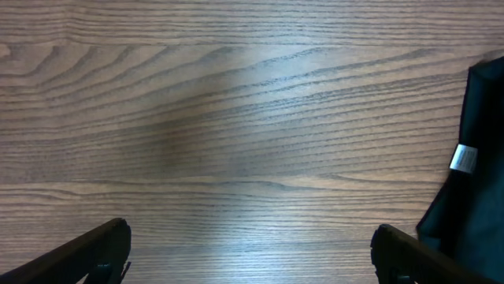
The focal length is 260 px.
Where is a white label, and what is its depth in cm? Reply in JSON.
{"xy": [462, 164], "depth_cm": 25.8}
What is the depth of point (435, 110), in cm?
24.8
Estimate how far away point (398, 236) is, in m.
0.080
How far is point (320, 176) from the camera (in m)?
0.254
